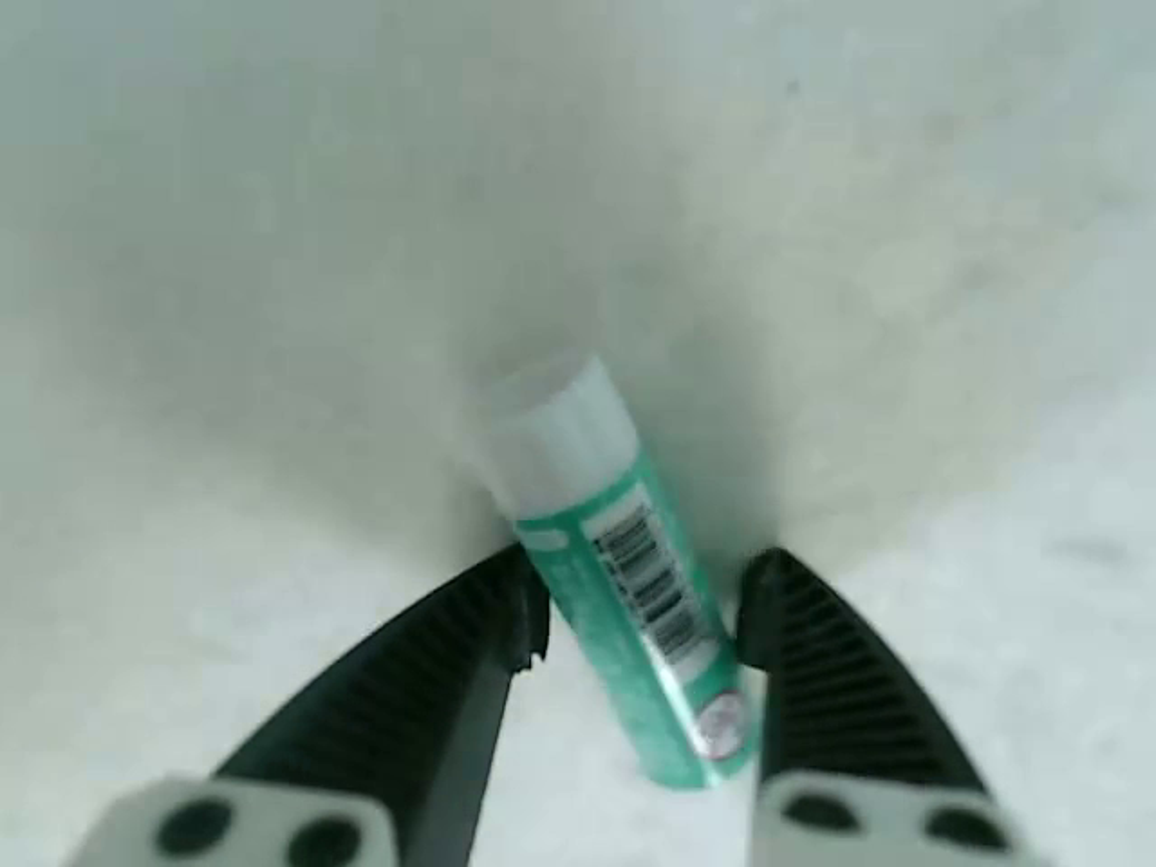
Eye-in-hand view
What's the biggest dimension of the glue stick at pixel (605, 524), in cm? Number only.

7.7

